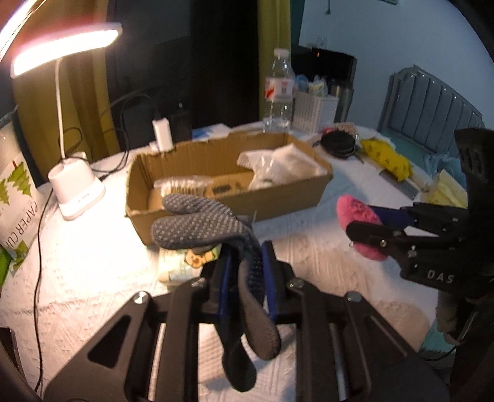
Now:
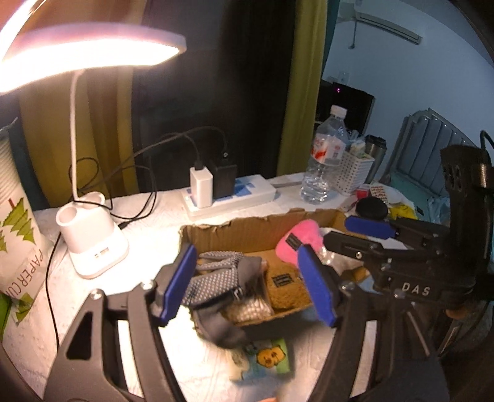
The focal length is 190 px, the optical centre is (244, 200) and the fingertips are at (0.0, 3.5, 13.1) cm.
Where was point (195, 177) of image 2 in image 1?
[154, 125]
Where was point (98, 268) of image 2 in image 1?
[79, 209]
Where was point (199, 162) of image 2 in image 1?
[158, 114]
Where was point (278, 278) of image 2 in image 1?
[217, 188]
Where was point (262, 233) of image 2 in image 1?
[208, 156]
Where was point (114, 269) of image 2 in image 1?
[91, 208]
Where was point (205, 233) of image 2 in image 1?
[156, 159]
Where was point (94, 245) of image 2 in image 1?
[77, 194]
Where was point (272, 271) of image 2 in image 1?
[213, 184]
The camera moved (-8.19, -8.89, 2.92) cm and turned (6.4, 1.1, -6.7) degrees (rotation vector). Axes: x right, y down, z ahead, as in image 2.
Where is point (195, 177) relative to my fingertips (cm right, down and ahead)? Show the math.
In image 1: (154, 125)
Lens distortion: too large to triangulate
Estimated depth: about 29.1 cm
Right of the camera: about -7.8 cm
Down from the camera: about -3.5 cm
From the fingertips = (right, down, depth) - fingertips = (-7.8, -3.5, 29.1) - (0.0, 3.5, 13.1) = (-7.8, -7.0, 16.0) cm
Between the fingers? no
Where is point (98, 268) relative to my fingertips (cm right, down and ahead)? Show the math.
In image 1: (79, 209)
Lens distortion: too large to triangulate
Estimated depth: about 19.4 cm
Right of the camera: about -20.4 cm
Down from the camera: about 9.6 cm
From the fingertips = (right, down, depth) - fingertips = (-20.4, 9.6, 19.4) - (0.0, 3.5, 13.1) = (-20.4, 6.1, 6.3) cm
Between the fingers? no
